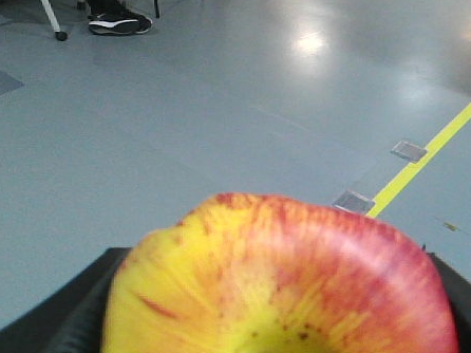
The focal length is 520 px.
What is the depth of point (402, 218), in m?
1.789
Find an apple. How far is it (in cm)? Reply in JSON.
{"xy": [270, 311], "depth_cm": 8.9}
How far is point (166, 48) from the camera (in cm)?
276.0
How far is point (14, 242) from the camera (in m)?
1.607
